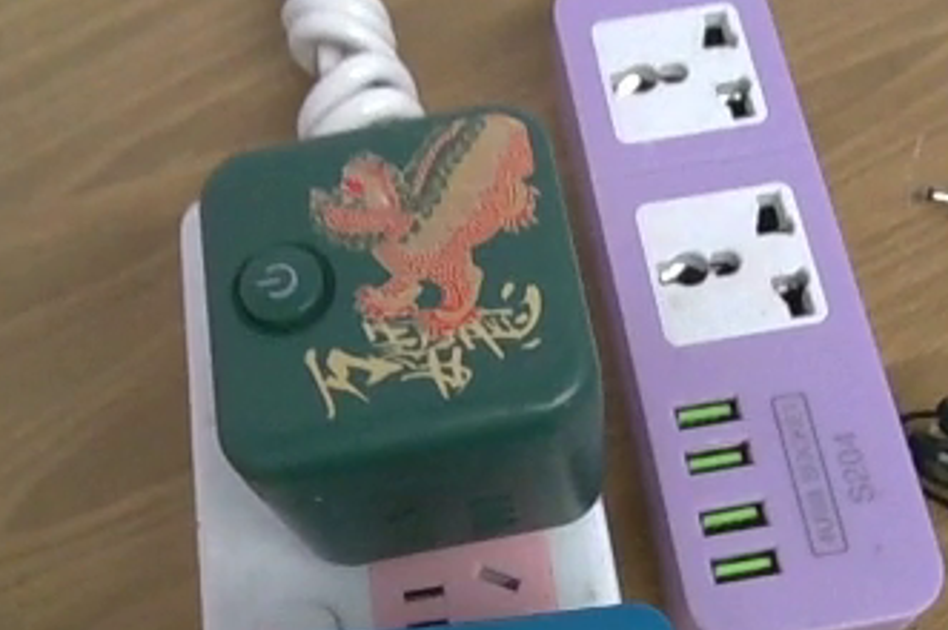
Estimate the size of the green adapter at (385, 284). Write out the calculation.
True size: about 7.2 cm
Edges: (356, 132), (438, 548)
Size in pixels = sqrt((438 - 356)^2 + (548 - 132)^2) = 424 px
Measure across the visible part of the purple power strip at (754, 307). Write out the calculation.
True size: about 4.9 cm
Edges: (622, 337), (854, 286)
Size in pixels = sqrt((854 - 622)^2 + (337 - 286)^2) = 238 px
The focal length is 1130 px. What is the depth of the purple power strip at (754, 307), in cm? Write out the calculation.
Distance = focal length * true size / size in pixels = 1130 * 4.9 / 238 = 23.3 cm
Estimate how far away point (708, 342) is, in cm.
22.5
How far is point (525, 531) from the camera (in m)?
0.205
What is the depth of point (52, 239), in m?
0.275
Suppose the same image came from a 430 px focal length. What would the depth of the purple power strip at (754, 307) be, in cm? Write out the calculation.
Distance = focal length * true size / size in pixels = 430 * 4.9 / 238 = 8.9 cm
